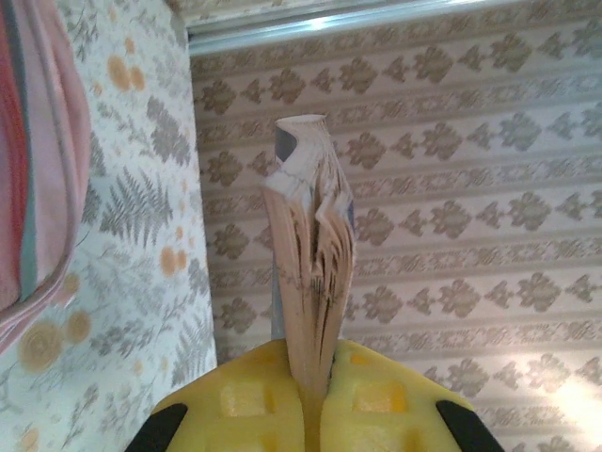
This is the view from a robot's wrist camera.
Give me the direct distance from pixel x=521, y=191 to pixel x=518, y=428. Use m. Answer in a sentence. The straight-line distance between pixel x=521, y=191 and pixel x=518, y=428 is 0.415 m.
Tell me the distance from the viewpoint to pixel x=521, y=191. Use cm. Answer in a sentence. The camera sees pixel x=521, y=191 at a depth of 64.0 cm.
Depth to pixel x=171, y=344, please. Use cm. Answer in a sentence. Pixel x=171, y=344 is at a depth of 48.1 cm.
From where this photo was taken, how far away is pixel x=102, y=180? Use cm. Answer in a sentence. From where the picture was taken, pixel x=102, y=180 is about 37.6 cm away.
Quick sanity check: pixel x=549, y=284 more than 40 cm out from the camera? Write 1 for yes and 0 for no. 1
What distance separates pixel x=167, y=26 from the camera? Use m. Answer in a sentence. Looking through the camera, pixel x=167, y=26 is about 0.565 m away.
